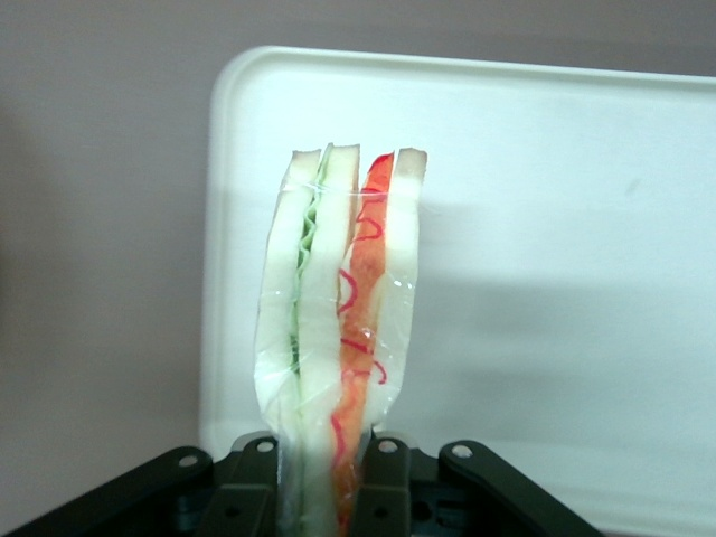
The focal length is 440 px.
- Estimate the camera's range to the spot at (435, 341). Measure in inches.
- 10.6 in
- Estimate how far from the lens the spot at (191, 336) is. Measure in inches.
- 11.1 in
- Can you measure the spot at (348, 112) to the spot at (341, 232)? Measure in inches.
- 6.1 in
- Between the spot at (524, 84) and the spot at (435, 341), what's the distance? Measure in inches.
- 6.2 in
